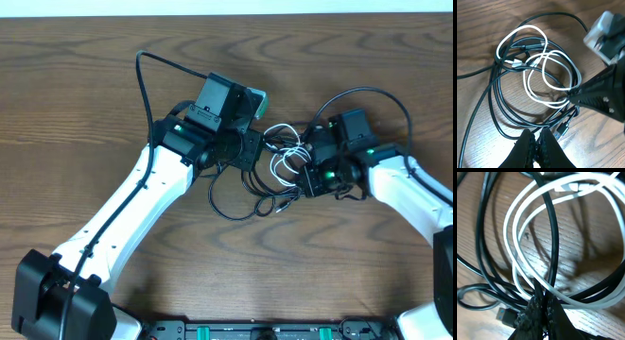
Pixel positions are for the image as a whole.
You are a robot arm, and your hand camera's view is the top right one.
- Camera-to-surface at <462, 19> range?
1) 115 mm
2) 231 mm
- 2
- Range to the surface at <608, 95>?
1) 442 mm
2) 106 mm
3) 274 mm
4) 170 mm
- 4
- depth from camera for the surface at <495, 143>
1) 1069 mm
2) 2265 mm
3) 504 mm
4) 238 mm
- 4
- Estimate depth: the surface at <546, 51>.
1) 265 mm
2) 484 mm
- 1
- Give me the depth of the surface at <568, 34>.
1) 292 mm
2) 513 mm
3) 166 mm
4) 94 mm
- 1
